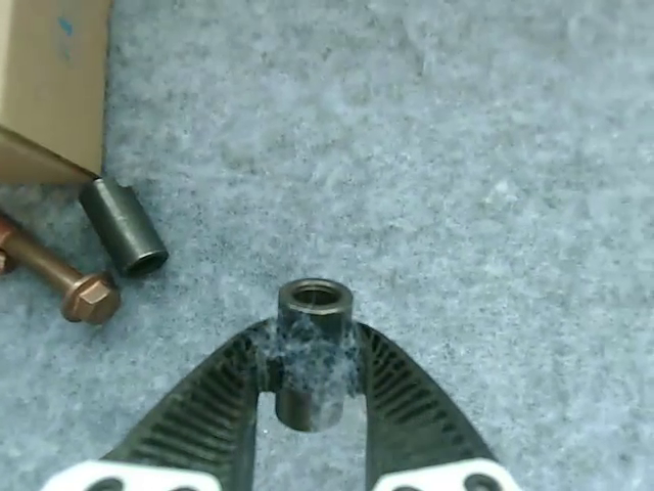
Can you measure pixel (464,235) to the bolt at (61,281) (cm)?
About 14.5cm.
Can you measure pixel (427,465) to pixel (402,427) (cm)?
About 1.0cm.
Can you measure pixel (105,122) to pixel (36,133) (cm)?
About 4.4cm.
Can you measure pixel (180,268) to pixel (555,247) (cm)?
About 13.8cm.
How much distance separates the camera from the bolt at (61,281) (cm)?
About 16.4cm.
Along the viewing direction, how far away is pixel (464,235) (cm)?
About 16.8cm.
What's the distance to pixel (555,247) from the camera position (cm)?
About 16.6cm.
